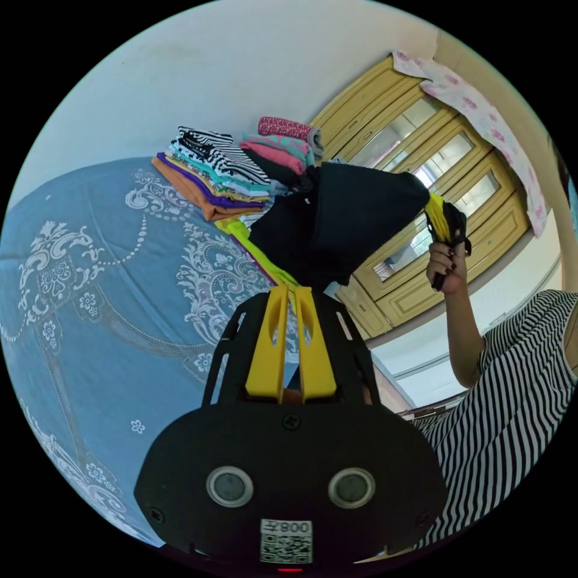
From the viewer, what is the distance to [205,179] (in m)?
0.588

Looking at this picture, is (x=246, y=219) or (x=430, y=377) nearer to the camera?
(x=246, y=219)

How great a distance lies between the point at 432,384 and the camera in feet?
6.625

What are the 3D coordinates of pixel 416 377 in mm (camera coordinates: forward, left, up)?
(2107, -2042, -1387)

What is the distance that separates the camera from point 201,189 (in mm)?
600

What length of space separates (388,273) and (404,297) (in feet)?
1.223

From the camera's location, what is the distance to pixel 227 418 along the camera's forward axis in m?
0.047

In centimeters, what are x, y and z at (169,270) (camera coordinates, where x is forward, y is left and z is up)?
(45.9, 39.6, 7.4)

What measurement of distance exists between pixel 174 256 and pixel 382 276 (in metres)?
2.006

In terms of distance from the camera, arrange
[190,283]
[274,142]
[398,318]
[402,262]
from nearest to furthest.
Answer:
[190,283] < [274,142] < [402,262] < [398,318]

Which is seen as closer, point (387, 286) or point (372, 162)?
point (372, 162)

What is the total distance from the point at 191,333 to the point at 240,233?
45.0cm

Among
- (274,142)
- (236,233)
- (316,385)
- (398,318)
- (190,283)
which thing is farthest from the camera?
(398,318)

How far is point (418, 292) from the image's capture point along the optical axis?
167.3 centimetres

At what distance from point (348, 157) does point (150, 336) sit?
204.1 cm

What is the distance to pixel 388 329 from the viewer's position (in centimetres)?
213.3

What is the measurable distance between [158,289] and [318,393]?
21.17 inches

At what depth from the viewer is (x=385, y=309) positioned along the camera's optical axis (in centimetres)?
200.2

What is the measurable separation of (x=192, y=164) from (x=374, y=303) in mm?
2234

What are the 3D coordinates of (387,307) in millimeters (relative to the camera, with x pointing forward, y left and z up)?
(1980, -1230, -186)

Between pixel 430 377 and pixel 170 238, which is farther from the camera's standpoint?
pixel 430 377

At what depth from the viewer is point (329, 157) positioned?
4.569 ft

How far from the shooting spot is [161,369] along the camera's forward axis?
0.317 m
